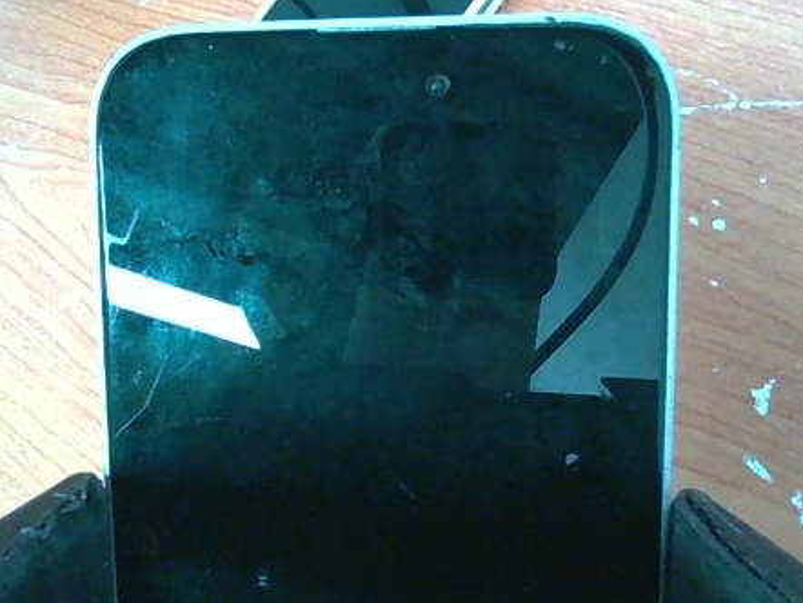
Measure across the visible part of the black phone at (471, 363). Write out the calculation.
Real size ≈ 7.1 cm
Edges: (106, 363), (671, 363)
Size in pixels = 671 − 106 = 565 px
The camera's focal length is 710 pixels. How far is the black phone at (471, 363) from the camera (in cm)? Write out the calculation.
Distance from the camera = focal length × real size / size in pixels = 710 × 7.1 / 565 = 8.9 cm
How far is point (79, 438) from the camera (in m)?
0.24
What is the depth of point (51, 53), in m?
0.30
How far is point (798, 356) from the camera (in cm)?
17.8
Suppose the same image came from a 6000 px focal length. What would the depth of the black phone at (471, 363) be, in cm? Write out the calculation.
Distance from the camera = focal length × real size / size in pixels = 6000 × 7.1 / 565 = 75.4 cm
